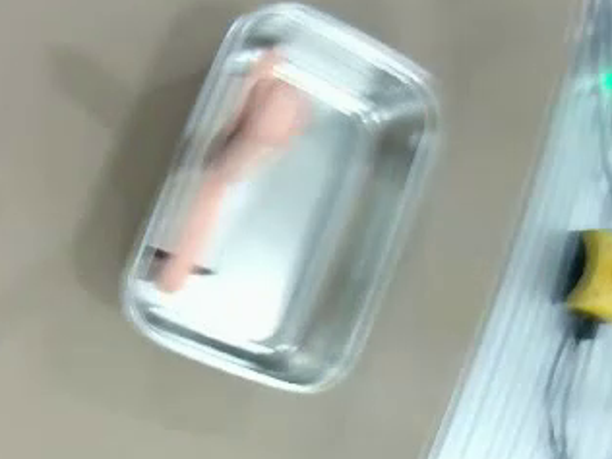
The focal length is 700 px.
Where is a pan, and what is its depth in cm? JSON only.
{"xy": [281, 194], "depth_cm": 41.3}
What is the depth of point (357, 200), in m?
0.419
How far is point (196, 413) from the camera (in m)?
0.408
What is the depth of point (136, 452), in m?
0.398
